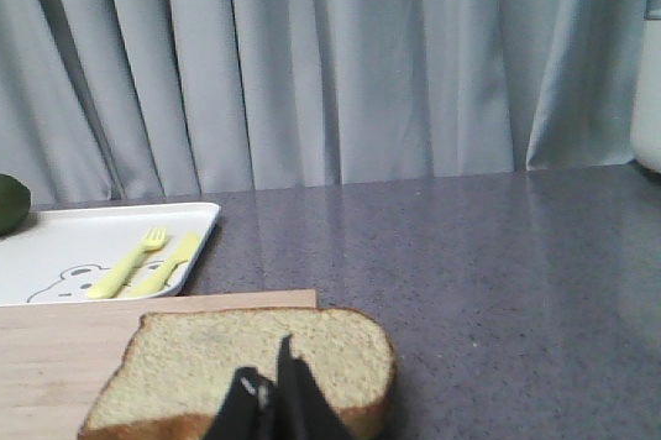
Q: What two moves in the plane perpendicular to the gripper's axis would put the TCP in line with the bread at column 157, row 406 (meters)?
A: Left 0.051 m, down 0.094 m.
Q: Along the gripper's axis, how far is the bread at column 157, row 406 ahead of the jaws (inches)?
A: 5.3 in.
